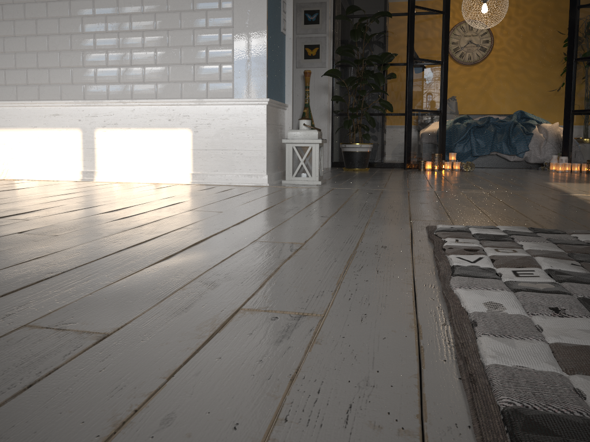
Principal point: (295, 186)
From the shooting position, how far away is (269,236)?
164 cm

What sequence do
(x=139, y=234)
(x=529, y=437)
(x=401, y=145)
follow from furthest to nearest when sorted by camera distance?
(x=401, y=145), (x=139, y=234), (x=529, y=437)

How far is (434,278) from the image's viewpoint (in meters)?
1.14

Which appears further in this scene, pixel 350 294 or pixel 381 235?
pixel 381 235

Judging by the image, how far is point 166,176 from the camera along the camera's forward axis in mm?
3654

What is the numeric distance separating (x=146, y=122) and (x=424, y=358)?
10.7 ft

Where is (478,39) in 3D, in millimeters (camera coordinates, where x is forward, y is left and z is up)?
(8187, -2947, 2360)

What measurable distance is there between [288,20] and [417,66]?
2.14 metres

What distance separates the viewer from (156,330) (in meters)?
0.82

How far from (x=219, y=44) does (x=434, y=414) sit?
10.6ft

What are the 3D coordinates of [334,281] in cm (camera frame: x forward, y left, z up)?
(112, -9, -21)

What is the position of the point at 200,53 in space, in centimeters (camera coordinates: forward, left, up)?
(351, 65, 91)

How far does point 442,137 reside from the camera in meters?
5.87

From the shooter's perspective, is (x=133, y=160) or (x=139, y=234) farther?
(x=133, y=160)

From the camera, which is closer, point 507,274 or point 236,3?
point 507,274

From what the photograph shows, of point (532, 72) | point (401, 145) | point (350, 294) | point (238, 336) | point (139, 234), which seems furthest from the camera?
point (532, 72)

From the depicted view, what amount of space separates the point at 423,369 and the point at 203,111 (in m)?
3.09

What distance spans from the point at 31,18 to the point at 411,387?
4.06 metres

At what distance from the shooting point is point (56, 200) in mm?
2577

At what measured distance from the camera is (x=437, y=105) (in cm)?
580

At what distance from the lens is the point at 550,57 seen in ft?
26.3

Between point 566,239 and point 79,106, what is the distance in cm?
337

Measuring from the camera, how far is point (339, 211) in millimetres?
2257
